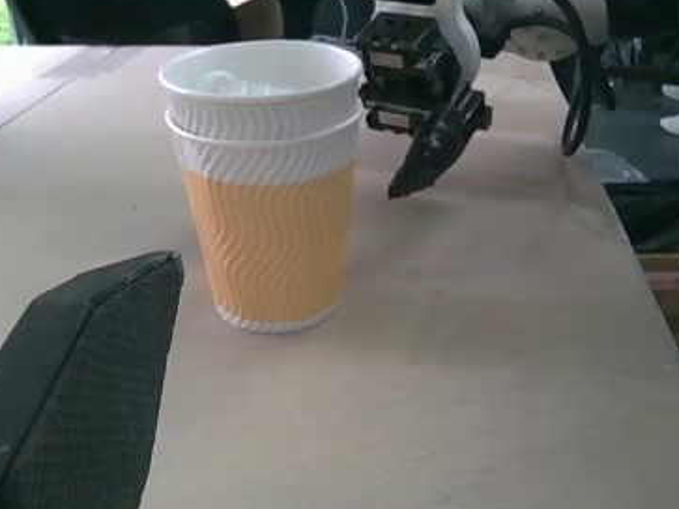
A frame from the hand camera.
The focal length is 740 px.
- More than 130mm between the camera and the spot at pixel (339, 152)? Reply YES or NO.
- YES
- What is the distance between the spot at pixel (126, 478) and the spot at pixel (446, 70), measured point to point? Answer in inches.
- I get 12.7in.
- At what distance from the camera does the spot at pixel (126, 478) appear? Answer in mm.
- 81mm.
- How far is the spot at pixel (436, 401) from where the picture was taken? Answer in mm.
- Approximately 249mm.
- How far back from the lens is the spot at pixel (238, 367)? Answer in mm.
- That's 269mm.
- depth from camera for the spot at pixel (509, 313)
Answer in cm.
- Depth: 29.5cm.
